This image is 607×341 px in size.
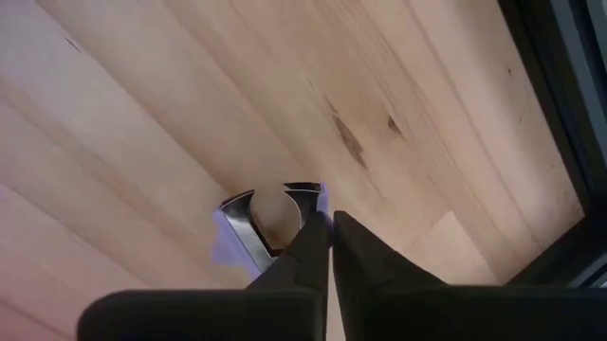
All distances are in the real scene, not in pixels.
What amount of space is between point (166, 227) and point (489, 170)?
15.0 centimetres

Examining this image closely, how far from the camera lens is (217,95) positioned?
0.109 meters

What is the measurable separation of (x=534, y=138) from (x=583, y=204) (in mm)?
59

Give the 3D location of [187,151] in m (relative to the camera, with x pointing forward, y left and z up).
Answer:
(0.113, 0.042, 0.008)

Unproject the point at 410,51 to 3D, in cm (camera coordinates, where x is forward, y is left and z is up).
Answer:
(12.2, -4.4, 4.8)

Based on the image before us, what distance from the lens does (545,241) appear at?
17.5cm

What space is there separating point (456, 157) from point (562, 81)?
5.3cm

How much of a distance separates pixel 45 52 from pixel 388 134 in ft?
0.403

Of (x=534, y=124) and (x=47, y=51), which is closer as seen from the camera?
(x=47, y=51)

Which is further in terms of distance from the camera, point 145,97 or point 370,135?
point 370,135

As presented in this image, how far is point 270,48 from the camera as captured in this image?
10.9 cm

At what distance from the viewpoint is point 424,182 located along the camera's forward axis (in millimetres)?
142

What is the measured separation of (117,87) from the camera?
0.101m

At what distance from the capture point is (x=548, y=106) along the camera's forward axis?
144 millimetres

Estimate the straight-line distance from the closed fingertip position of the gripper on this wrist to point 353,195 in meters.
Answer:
0.030

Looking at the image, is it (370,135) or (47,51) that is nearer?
(47,51)

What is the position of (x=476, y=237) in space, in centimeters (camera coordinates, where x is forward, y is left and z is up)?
(16.2, -9.3, -3.4)

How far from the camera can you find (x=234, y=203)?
0.119 meters

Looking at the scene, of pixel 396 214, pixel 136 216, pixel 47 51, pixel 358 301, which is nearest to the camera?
pixel 358 301

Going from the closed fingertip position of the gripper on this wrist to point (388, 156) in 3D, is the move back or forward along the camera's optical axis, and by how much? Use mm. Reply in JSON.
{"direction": "forward", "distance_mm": 24}

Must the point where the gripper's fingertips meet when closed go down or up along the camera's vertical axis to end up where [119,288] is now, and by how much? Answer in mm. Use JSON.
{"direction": "down", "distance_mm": 28}

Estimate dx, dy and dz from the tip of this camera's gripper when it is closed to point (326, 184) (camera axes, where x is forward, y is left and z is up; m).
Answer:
(0.021, 0.000, 0.014)

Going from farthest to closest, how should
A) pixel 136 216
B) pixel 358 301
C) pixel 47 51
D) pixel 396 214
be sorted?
pixel 396 214
pixel 136 216
pixel 47 51
pixel 358 301

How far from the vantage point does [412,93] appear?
0.418 ft

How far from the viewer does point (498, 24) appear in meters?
0.127

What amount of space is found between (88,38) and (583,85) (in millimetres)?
187
